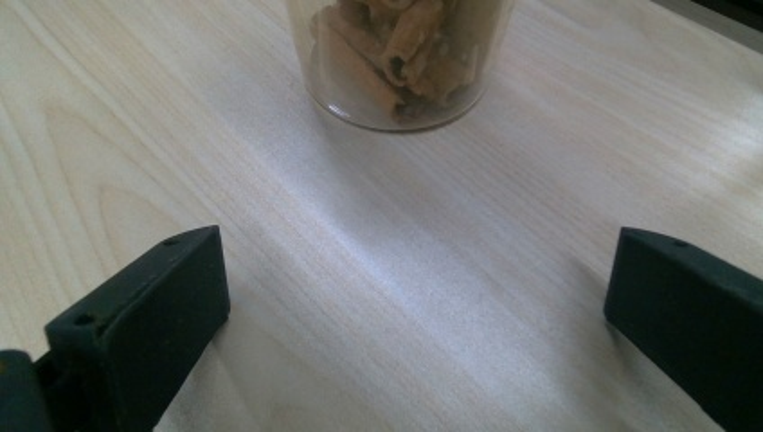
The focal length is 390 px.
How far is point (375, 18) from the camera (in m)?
0.091
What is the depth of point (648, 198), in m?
0.111
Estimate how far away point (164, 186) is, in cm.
11.2
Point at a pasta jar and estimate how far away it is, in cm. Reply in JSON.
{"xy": [396, 54], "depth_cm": 9.8}
